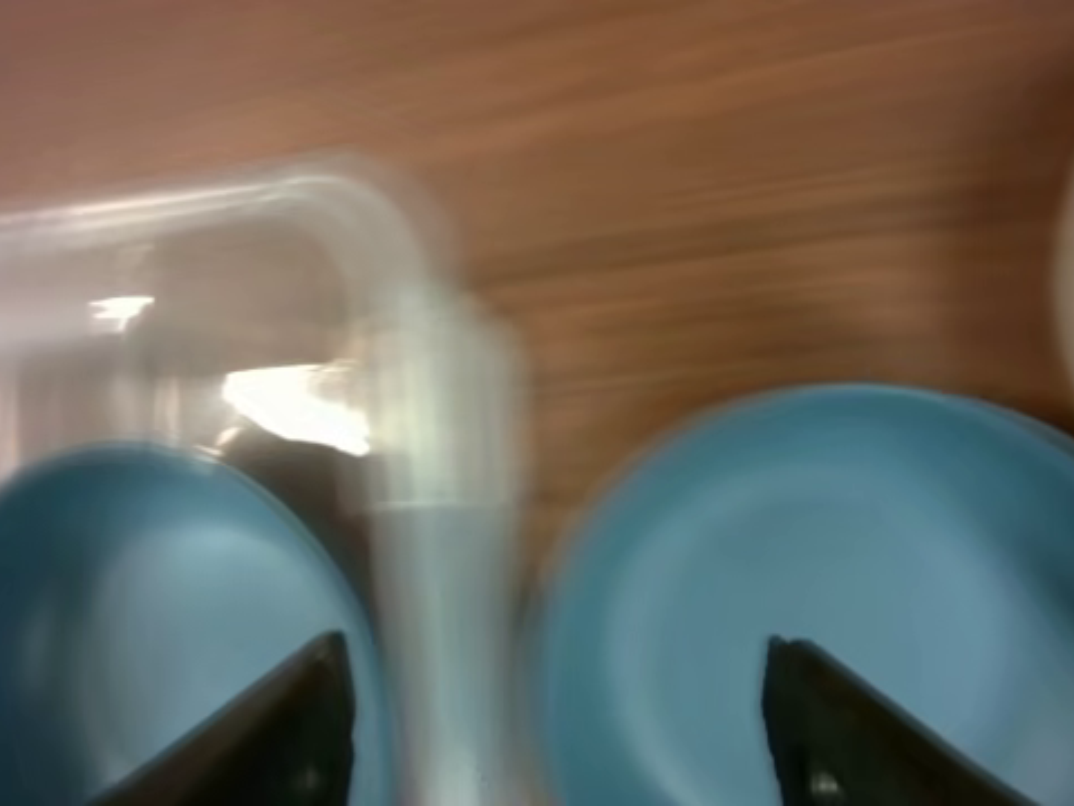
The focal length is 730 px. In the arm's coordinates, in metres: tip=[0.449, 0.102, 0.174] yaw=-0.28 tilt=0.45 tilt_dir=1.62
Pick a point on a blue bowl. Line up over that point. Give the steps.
Blue bowl: at (133, 583)
Spot straight below the gripper: (651, 496)
Gap right in the picture ≈ -0.224 m
Gap up in the picture ≈ -0.046 m
Picture right, in the arm's axes = (cos(yaw), sin(yaw)) = (cos(-0.28), sin(-0.28)) = (0.961, -0.276)
Picture up, in the arm's axes = (-sin(yaw), cos(yaw)) = (0.276, 0.961)
Move = gap right × picture right + gap up × picture up = -0.224 × (0.961, -0.276) + (-0.046) × (0.276, 0.961) = (-0.228, 0.018) m
Goal = tip + move = (0.449, 0.102) + (-0.228, 0.018) = (0.221, 0.120) m
Length of the move = √((-0.228)² + 0.018²) = 0.229 m
Lined up before the move (within 0.02 m)? 0.229 ≥ 0.02, so no
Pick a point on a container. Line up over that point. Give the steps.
Container: at (229, 316)
Spot straight below the gripper: (651, 496)
Gap right in the picture ≈ -0.182 m
Gap up in the picture ≈ 0.069 m
Picture right, in the arm's axes = (cos(yaw), sin(yaw)) = (cos(-0.28), sin(-0.28)) = (0.961, -0.276)
Picture up, in the arm's axes = (-sin(yaw), cos(yaw)) = (0.276, 0.961)
Move = gap right × picture right + gap up × picture up = -0.182 × (0.961, -0.276) + 0.069 × (0.276, 0.961) = (-0.156, 0.117) m
Goal = tip + move = (0.449, 0.102) + (-0.156, 0.117) = (0.293, 0.219) m
Length of the move = √((-0.156)² + 0.117²) = 0.195 m
Lined up before the move (within 0.02 m)? 0.195 ≥ 0.02, so no
